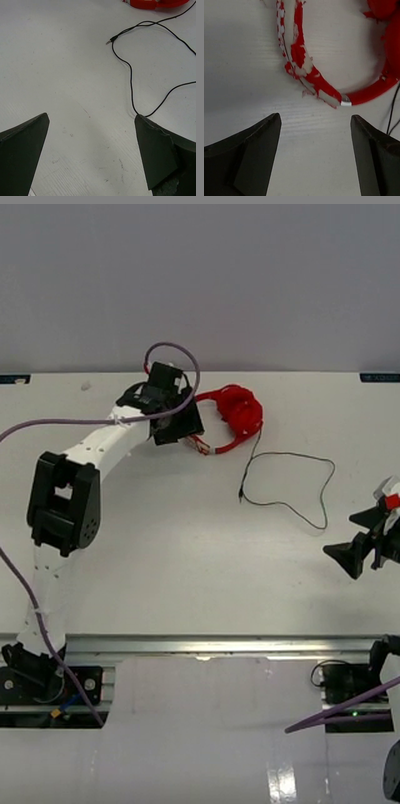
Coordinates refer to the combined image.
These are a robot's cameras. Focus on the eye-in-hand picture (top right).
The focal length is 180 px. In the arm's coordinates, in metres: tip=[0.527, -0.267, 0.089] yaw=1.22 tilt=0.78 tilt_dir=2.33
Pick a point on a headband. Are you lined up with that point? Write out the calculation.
Headband: pixel (301, 54)
Spot straight below the gripper: (294, 102)
Gap right in the picture ≈ -0.003 m
Gap up in the picture ≈ 0.051 m
Picture right, in the arm's axes = (cos(yaw), sin(yaw)) = (cos(1.22), sin(1.22)) = (0.344, 0.939)
Picture up, in the arm's axes = (-sin(yaw), cos(yaw)) = (-0.939, 0.344)
Move = gap right × picture right + gap up × picture up = -0.003 × (0.344, 0.939) + 0.051 × (-0.939, 0.344) = (-0.049, 0.015) m
New position = tip + move = (0.527, -0.267) + (-0.049, 0.015) = (0.478, -0.252) m
Length of the move = √((-0.049)² + 0.015²) = 0.051 m
Lined up (within 0.02 m)? 0.051 ≥ 0.02, so no
